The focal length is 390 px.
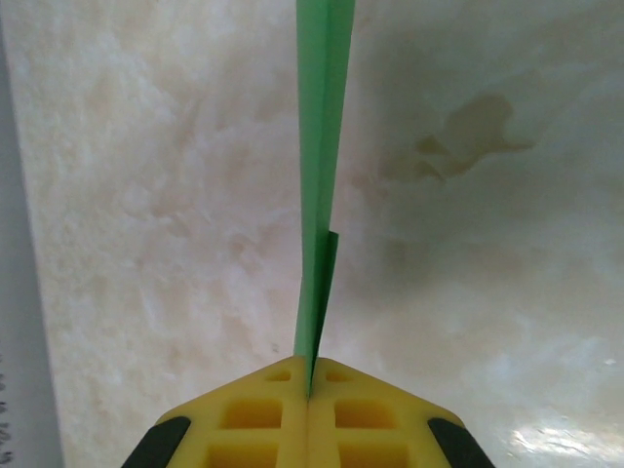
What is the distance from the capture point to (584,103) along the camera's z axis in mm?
133

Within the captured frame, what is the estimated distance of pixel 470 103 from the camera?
0.513 feet

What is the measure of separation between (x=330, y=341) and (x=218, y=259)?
0.320 feet

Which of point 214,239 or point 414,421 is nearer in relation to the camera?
point 414,421

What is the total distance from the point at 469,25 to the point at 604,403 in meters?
0.152

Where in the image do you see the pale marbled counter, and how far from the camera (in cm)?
(146, 195), 30.9 cm

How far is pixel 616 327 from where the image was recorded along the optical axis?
0.132 m

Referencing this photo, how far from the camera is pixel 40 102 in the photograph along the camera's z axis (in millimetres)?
438

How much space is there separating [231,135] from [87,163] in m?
0.210

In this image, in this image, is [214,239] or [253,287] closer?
[253,287]

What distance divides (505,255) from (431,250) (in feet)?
0.098

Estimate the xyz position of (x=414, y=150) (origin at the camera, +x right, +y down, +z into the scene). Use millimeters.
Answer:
(49, -39, 172)

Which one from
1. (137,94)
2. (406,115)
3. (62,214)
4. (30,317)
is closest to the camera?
(406,115)

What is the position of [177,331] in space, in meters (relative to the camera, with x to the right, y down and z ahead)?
(-0.098, 0.072, 0.293)

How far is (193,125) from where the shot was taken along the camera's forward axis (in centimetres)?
26.7

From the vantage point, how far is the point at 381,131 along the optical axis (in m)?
0.181

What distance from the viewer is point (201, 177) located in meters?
0.265

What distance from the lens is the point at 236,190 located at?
24.4 centimetres
